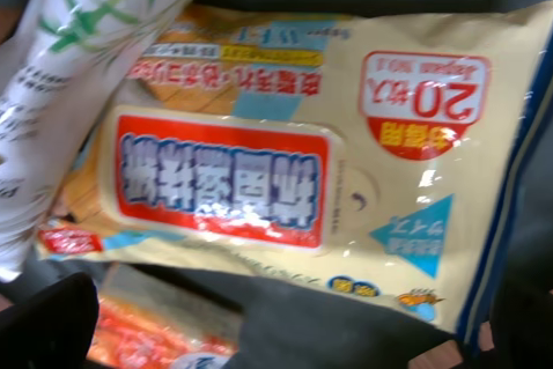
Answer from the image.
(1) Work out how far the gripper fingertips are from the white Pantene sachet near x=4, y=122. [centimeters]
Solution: I'd put it at 8.9 cm.
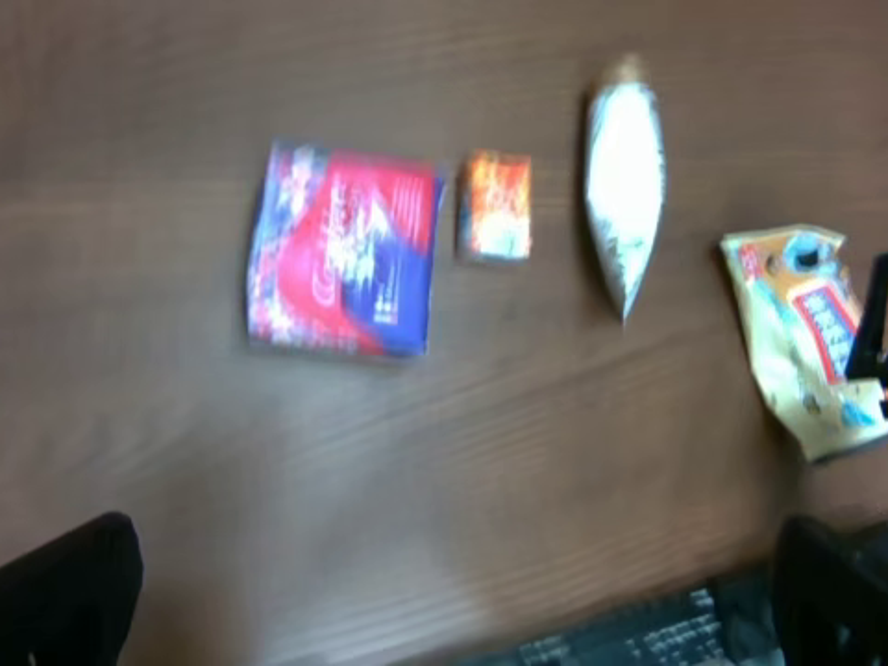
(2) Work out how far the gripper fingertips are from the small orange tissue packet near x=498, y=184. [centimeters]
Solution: I'd put it at 40.3 cm.
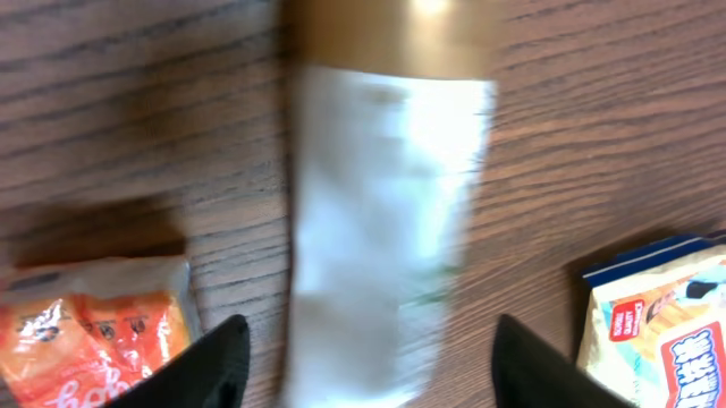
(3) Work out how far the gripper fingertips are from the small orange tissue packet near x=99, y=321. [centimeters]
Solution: I'd put it at 7.4 cm.
